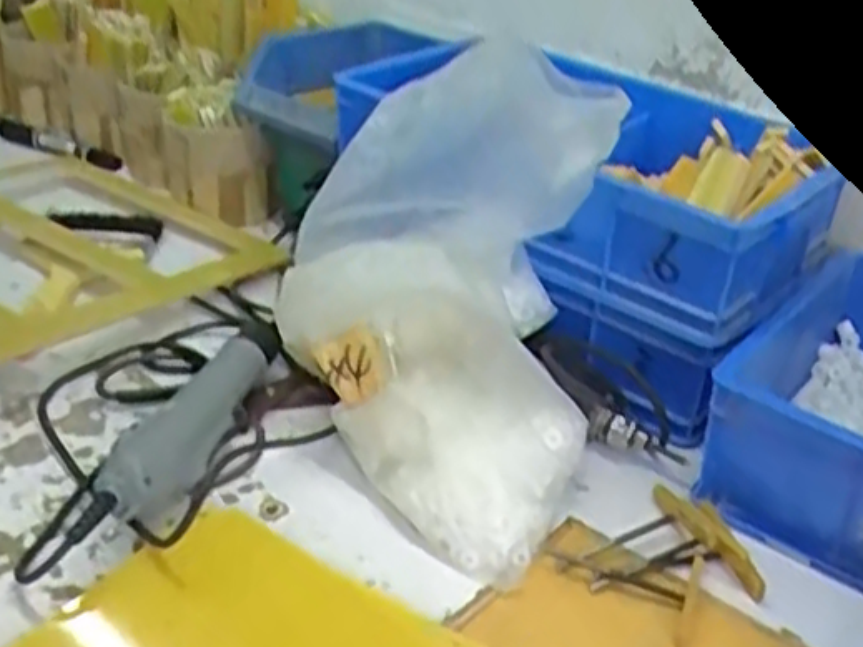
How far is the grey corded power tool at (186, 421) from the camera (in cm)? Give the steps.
Edge pixels: (67, 538), (278, 349)
Physical size across the view: about 17.4 cm
Size in the image = sqrt((278 - 67)^2 + (538 - 349)^2) = 283 px
Focal length: about 1000 px
Depth = focal length * physical size / size in the image = 1000 * 17.4 / 283 = 61.5 cm
